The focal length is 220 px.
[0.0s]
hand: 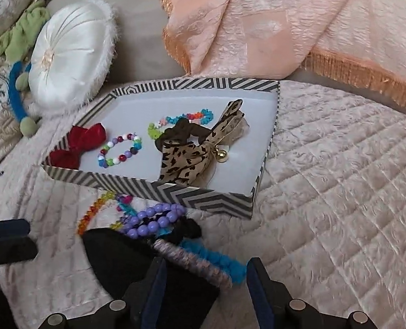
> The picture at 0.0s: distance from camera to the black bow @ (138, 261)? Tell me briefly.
Estimated at 131 mm.
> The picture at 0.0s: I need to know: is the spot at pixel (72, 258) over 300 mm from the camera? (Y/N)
N
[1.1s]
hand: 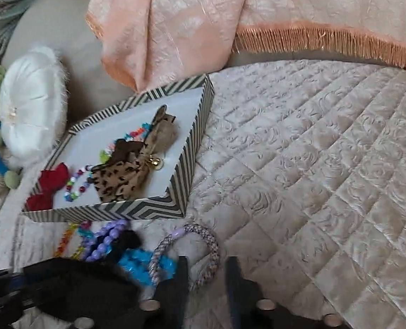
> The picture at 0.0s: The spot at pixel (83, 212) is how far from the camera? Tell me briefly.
Depth: 234 mm.
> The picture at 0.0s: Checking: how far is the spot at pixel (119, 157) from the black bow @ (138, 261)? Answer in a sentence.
It's about 182 mm.
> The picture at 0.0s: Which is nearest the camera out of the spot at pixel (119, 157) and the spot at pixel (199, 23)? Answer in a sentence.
The spot at pixel (119, 157) is closest.
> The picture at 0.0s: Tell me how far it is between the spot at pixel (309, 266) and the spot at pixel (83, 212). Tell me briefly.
approx 253 mm
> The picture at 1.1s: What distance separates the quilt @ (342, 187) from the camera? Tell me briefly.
Depth: 157 mm.
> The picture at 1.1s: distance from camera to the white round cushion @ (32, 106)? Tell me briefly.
Approximately 447 mm.
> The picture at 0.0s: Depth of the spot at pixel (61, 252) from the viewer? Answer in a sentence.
It's 193 mm away.
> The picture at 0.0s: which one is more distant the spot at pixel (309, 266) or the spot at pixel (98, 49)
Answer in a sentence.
The spot at pixel (98, 49) is the farther one.
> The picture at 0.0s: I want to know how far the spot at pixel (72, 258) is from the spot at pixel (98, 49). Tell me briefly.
roughly 488 mm
